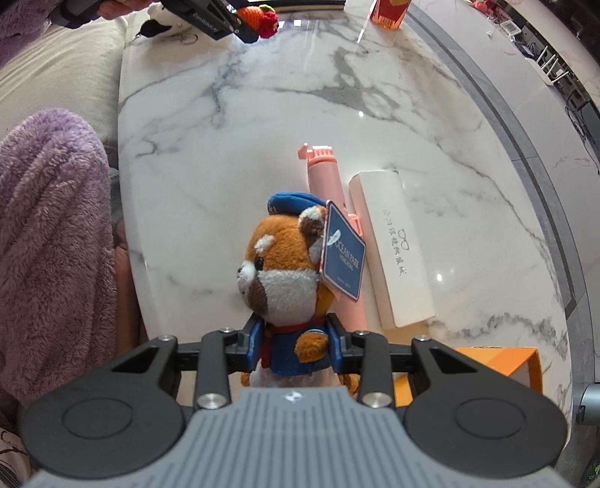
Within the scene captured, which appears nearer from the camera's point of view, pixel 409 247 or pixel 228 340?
pixel 228 340

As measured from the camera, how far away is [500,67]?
101.1 cm

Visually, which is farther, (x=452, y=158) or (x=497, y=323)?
(x=452, y=158)

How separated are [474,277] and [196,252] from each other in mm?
330

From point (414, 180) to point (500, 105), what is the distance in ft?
4.721

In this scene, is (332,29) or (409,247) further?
(332,29)

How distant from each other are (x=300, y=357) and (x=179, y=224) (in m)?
0.209

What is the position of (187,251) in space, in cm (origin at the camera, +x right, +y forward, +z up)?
(-10.6, 26.5, 0.2)

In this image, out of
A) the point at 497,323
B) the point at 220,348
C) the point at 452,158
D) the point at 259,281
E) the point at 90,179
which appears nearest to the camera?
the point at 220,348

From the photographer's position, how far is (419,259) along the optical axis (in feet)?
0.881

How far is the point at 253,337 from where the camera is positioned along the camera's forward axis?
4.06 inches

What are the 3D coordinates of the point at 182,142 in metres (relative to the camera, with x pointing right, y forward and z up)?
(-0.132, 0.294, 0.130)

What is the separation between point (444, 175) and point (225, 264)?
0.306 m

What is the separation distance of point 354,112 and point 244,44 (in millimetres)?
216

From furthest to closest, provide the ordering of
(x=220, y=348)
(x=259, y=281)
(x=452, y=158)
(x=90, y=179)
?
(x=452, y=158) → (x=90, y=179) → (x=259, y=281) → (x=220, y=348)

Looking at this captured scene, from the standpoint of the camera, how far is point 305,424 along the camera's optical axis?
0.049 meters

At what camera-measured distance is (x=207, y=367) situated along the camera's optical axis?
0.072 m

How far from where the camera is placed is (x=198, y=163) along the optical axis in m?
0.290

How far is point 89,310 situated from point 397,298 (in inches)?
11.64

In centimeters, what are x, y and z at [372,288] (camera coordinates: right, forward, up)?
(7.6, 26.8, -3.4)

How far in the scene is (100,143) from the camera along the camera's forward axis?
0.811 ft

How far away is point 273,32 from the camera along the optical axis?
0.224 meters

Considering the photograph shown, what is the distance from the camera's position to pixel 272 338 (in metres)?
0.126
